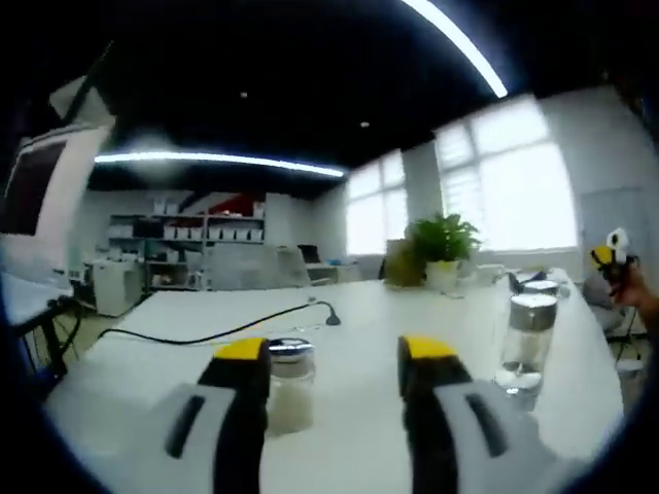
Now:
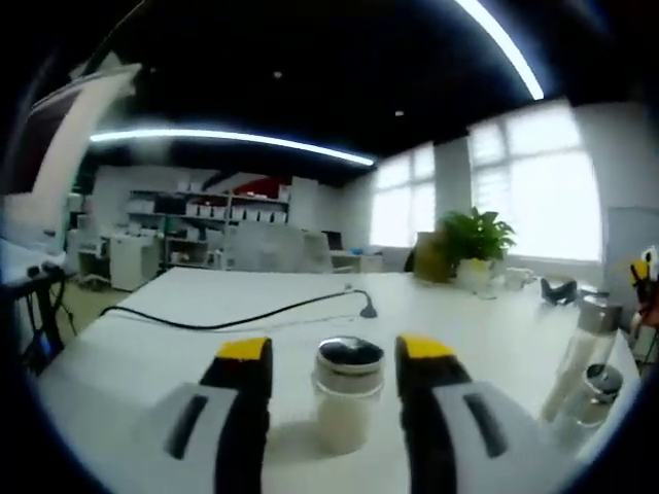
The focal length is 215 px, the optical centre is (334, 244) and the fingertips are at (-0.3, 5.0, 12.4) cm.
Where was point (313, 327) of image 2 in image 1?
[284, 336]
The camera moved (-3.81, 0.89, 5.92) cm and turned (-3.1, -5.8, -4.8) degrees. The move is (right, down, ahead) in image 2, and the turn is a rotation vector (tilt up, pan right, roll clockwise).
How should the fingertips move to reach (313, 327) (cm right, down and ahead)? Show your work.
In image 1: (284, 336)
Lens distortion: too large to triangulate
Estimated depth ~ 36.9 cm
Right of the camera ~ -3.7 cm
Down from the camera ~ 15.1 cm
Offset = (right, down, depth) - fingertips = (-3.7, 15.1, 36.9) - (-0.3, 5.0, 12.4) = (-3.4, 10.1, 24.5) cm
Between the fingers? no
